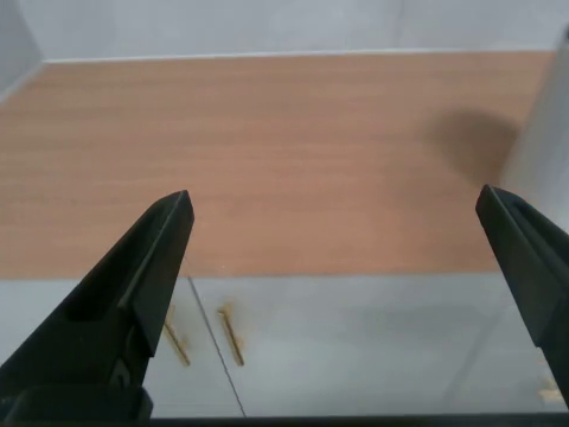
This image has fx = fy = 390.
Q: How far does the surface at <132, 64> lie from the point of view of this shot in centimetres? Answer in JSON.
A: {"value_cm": 84.9}
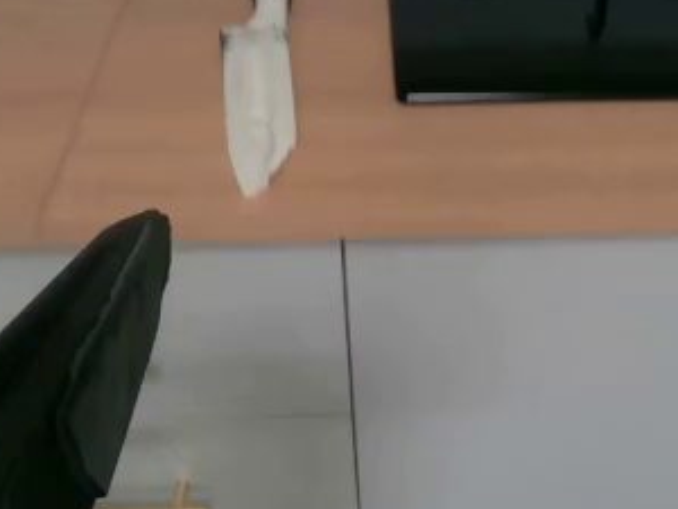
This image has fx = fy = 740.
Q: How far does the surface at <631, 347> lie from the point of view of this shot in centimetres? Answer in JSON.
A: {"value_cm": 52.4}
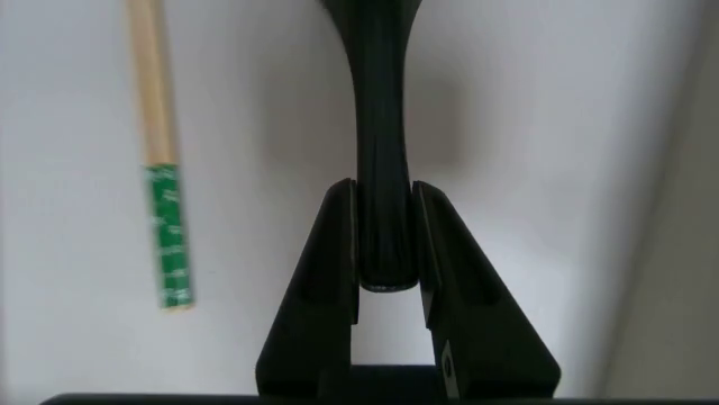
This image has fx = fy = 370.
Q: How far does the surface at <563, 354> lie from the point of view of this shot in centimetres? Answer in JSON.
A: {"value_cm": 21.2}
